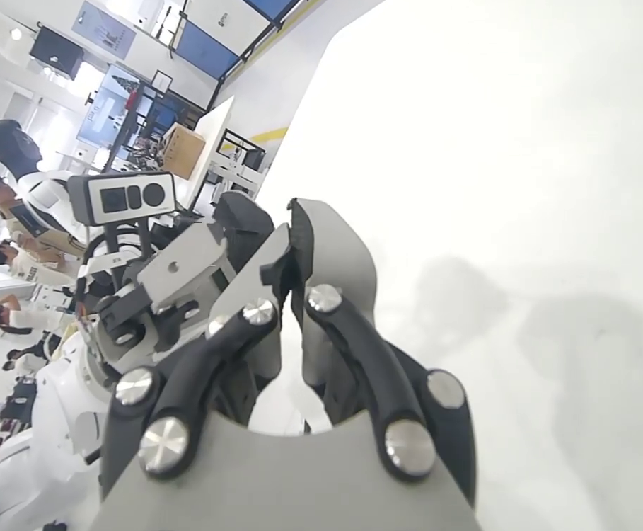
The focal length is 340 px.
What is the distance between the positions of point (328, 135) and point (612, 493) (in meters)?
0.452

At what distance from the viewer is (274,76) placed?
8.973 ft

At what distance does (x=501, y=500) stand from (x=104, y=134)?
5.186 m

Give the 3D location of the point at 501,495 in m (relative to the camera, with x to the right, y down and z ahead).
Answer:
(0.098, 0.123, 0.198)

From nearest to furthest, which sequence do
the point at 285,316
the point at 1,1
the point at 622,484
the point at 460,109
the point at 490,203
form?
the point at 622,484, the point at 490,203, the point at 460,109, the point at 285,316, the point at 1,1

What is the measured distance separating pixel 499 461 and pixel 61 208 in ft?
5.357

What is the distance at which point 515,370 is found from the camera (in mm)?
209

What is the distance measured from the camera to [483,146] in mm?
271

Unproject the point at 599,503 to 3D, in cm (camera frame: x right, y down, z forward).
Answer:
(12.7, 10.7, 16.9)

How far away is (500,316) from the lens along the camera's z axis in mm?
224

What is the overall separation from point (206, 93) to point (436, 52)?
511.9cm

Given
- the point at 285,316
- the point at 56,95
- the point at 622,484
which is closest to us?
the point at 622,484

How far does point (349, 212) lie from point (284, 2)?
3571mm

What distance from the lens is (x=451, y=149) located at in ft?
0.967

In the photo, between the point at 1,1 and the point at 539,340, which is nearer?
the point at 539,340

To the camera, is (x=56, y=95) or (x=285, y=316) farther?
(x=56, y=95)

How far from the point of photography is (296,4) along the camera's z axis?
2872 mm

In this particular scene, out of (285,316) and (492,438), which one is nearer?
(492,438)

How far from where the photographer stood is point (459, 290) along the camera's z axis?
25.1 cm

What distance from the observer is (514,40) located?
0.275 meters

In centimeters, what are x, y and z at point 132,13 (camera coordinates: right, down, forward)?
(-262.3, -353.2, 385.7)

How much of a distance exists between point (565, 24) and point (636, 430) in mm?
280

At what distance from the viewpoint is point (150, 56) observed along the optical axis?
404.2 cm
